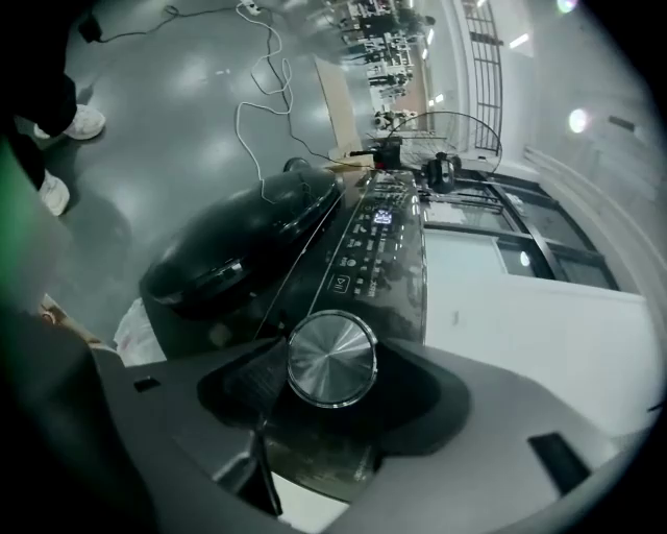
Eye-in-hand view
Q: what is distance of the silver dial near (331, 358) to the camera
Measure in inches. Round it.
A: Looks like 4 inches.
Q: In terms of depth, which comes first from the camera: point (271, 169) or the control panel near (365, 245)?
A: The control panel near (365, 245), by the look of it.
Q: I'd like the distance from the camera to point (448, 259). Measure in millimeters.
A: It's 1389 millimeters away.
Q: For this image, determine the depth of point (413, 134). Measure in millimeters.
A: Roughly 3027 millimeters from the viewpoint.
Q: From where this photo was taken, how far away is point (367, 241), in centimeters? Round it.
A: Looks like 18 centimeters.
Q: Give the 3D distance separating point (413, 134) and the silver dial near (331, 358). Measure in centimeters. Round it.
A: About 484 centimeters apart.
